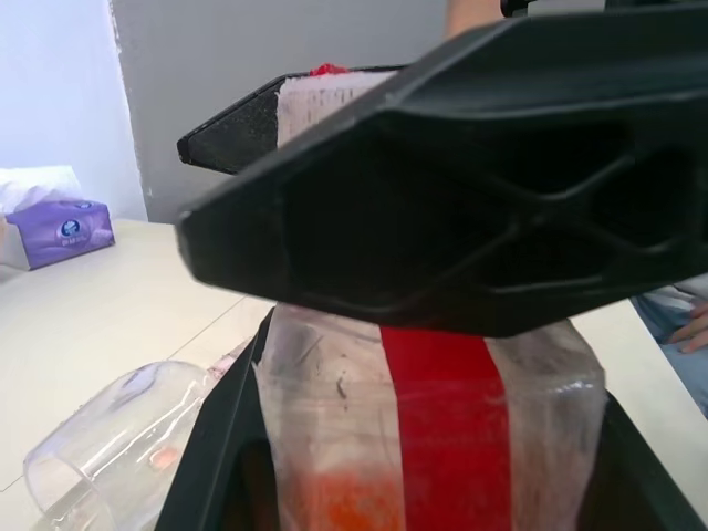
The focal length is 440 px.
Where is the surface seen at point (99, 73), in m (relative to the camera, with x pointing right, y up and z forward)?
(-0.436, 0.332, 0.742)

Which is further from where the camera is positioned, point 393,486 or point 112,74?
point 112,74

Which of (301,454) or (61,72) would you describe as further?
(61,72)

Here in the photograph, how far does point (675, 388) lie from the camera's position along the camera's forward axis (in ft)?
1.028

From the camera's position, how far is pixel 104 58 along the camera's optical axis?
2.456 feet

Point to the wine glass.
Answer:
(123, 444)

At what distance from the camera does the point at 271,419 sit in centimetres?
6.1

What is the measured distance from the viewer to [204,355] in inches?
14.27

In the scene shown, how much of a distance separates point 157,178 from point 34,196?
268 mm

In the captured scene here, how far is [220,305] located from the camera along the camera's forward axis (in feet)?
1.487

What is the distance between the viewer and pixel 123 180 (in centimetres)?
80.4

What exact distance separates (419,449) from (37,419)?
1.065ft

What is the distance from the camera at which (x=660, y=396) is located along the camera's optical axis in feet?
1.006

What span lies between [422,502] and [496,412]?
0.016m

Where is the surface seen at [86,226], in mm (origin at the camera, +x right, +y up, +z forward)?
(-370, 57, 602)

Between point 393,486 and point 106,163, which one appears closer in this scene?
point 393,486

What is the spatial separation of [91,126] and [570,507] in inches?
34.14

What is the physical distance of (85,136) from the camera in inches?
28.56
